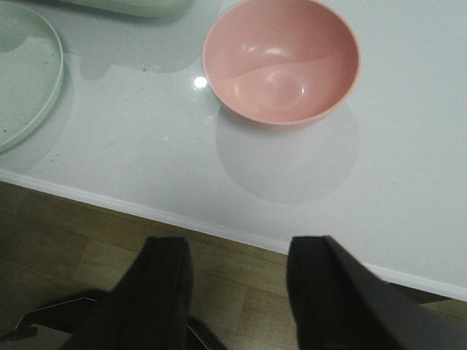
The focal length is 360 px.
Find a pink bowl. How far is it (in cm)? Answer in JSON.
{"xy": [281, 58], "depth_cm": 36.2}
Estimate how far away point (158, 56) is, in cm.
38.0
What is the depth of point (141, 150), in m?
0.342
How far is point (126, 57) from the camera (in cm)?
37.9
